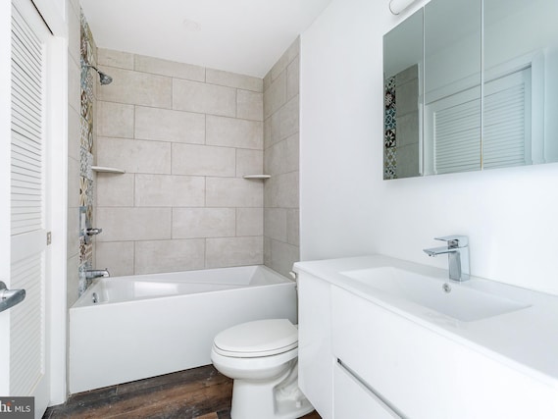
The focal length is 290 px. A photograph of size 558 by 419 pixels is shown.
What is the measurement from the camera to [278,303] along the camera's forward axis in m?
2.36

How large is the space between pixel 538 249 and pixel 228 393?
174 cm

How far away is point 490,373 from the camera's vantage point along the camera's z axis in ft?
1.84

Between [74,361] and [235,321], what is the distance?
103 cm

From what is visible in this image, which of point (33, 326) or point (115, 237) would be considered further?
point (115, 237)

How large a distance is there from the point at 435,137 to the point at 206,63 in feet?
8.03

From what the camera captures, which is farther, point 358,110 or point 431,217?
point 358,110

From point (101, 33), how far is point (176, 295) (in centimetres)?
220

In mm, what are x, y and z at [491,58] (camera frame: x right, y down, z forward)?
(734, -521, 991)

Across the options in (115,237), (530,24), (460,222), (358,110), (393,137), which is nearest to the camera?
(530,24)

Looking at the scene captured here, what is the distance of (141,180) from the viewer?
2.73m

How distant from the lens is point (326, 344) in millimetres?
1154

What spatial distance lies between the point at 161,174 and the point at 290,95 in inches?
56.3

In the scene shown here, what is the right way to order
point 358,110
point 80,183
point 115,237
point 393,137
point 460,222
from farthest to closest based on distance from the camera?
point 115,237 > point 80,183 > point 358,110 > point 393,137 > point 460,222

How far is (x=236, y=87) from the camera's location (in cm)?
308

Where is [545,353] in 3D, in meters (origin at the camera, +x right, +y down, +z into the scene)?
(0.50, 0.27, 0.53)

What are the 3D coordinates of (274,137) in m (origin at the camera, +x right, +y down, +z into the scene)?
(-0.05, -0.72, 2.90)

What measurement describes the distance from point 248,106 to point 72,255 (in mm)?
2148

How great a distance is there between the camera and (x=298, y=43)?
2.41 meters

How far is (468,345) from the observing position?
599 mm

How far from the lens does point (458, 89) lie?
43.5 inches

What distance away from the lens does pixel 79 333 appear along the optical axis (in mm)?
1817

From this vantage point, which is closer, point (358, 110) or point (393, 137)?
point (393, 137)
